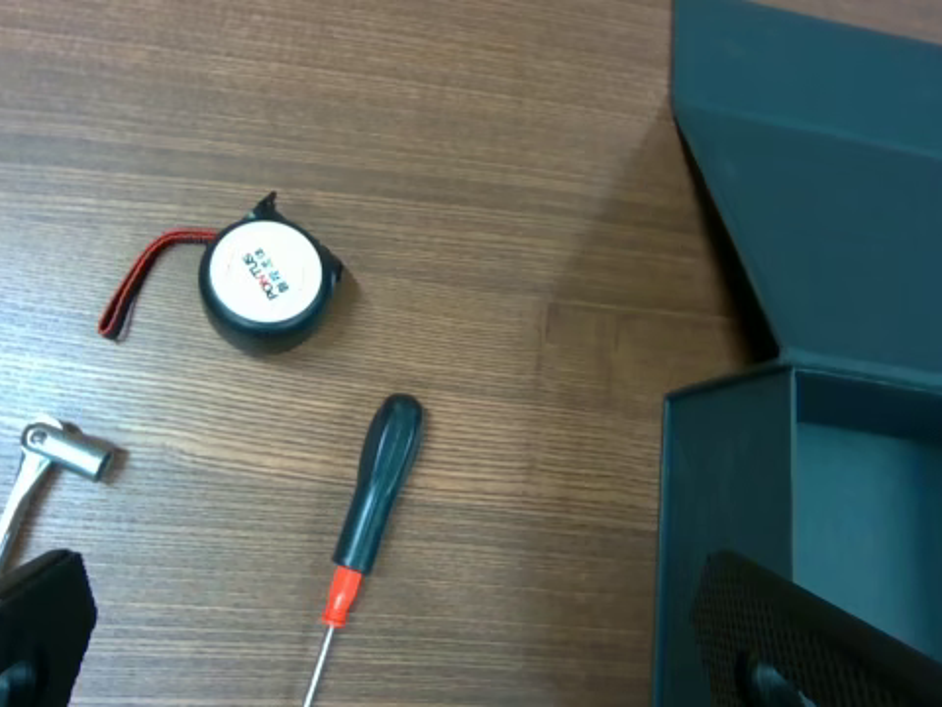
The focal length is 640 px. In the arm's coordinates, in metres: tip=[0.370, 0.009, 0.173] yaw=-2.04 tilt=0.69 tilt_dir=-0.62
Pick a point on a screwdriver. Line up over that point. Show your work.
Screwdriver: at (393, 435)
Where the gripper would land: (340, 530)
Gap right in the picture ~ 0.021 m
Gap up in the picture ~ 0.039 m
Picture right, in the arm's axes = (cos(yaw), sin(yaw)) = (cos(-2.04), sin(-2.04)) = (-0.452, -0.892)
Picture up, in the arm's axes = (-sin(yaw), cos(yaw)) = (0.892, -0.452)
Move = gap right * picture right + gap up * picture up = 0.021 * (-0.452, -0.892) + 0.039 * (0.892, -0.452) = (0.025, -0.036) m
Goal = tip + move = (0.370, 0.009) + (0.025, -0.036) = (0.395, -0.027) m
Length of the move = sqrt(0.025**2 + (-0.036)**2) = 0.044 m
Lined up before moving (within 0.02 m)? 0.044 >= 0.02, so no
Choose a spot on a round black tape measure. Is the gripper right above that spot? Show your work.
Round black tape measure: at (271, 273)
Where the gripper would land: (340, 530)
Gap right in the picture ~ -0.032 m
Gap up in the picture ~ 0.100 m
Picture right, in the arm's axes = (cos(yaw), sin(yaw)) = (cos(-2.04), sin(-2.04)) = (-0.452, -0.892)
Picture up, in the arm's axes = (-sin(yaw), cos(yaw)) = (0.892, -0.452)
Move = gap right * picture right + gap up * picture up = -0.032 * (-0.452, -0.892) + 0.100 * (0.892, -0.452) = (0.104, -0.017) m
Goal = tip + move = (0.370, 0.009) + (0.104, -0.017) = (0.474, -0.008) m
Length of the move = sqrt(0.104**2 + (-0.017)**2) = 0.105 m
Lined up (within 0.02 m)? 0.105 >= 0.02, so no
